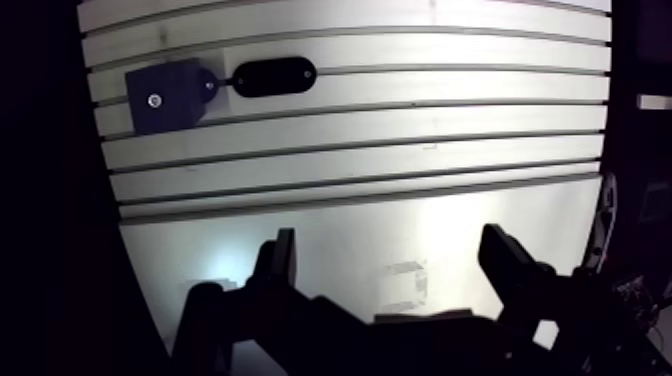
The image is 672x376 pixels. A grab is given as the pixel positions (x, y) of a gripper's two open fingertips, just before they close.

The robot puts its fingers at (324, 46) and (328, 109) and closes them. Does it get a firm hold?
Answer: No

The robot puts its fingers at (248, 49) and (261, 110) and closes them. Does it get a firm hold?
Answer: Yes

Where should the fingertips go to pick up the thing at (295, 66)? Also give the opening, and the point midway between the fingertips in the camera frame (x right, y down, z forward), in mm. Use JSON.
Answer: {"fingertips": [[271, 48], [277, 104]], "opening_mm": 71, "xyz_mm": [-58, -143, 459]}

